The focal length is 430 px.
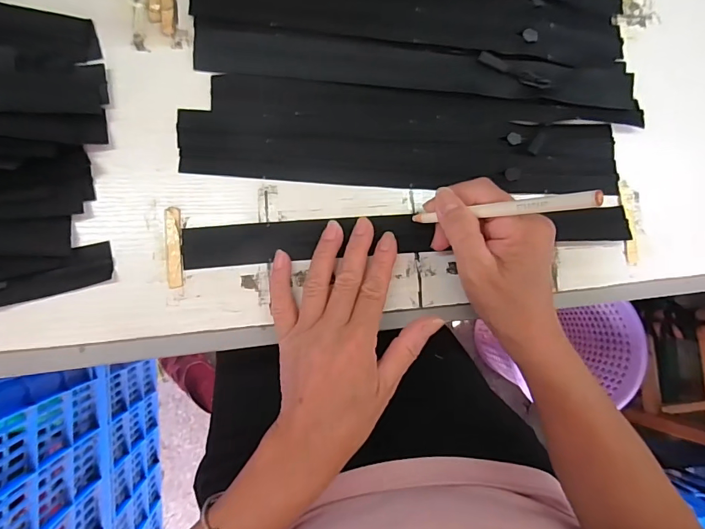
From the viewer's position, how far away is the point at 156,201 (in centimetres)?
31.7

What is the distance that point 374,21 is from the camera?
0.348 meters

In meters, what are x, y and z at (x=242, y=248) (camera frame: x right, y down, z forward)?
(-0.101, -0.015, 0.397)

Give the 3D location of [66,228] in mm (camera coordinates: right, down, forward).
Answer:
(-201, -25, 300)

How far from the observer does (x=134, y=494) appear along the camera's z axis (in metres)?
0.828

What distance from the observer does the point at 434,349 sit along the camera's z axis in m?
0.528

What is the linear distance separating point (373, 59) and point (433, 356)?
339 millimetres

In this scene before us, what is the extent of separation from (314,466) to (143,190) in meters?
0.229

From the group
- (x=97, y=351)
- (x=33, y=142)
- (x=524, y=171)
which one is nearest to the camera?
(x=33, y=142)

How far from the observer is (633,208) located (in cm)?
36.6

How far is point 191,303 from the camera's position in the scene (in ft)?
1.044

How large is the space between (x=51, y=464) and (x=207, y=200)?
48.8cm

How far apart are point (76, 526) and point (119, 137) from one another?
0.611m

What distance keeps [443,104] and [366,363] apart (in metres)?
0.214

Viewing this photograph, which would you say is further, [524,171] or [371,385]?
[524,171]

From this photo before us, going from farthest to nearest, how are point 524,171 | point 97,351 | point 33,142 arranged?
point 524,171 → point 97,351 → point 33,142

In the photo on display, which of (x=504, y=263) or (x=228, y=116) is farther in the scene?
(x=228, y=116)

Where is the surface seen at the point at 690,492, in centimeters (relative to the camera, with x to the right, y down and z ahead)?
(61.6, 41.6, 81.3)

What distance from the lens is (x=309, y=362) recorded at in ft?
0.961

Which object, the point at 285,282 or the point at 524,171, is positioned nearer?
the point at 285,282

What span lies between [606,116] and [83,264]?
0.425 m

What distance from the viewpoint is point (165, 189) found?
12.54 inches

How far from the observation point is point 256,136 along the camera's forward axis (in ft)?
1.084
